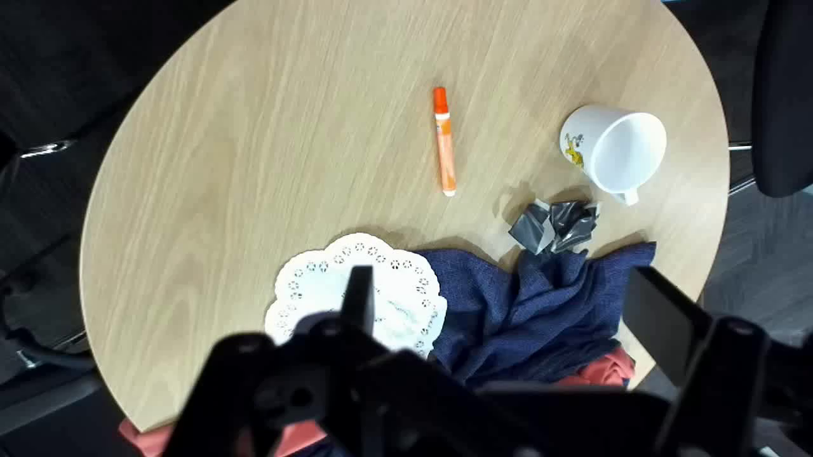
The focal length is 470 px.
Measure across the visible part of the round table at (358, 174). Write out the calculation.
True size: about 79.4 cm
Edges: (81, 241), (714, 90)
Size in pixels = sqrt((714 - 81)^2 + (241 - 90)^2) = 651 px
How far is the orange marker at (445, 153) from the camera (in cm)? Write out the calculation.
True size: about 12.9 cm
Edges: (439, 86), (449, 195)
Size in pixels = sqrt((449 - 439)^2 + (195 - 86)^2) = 109 px
Depth = focal length * true size / size in pixels = 470 * 12.9 / 109 = 55.6 cm
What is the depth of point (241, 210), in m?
0.53
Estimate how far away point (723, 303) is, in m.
1.99
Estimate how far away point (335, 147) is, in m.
0.52
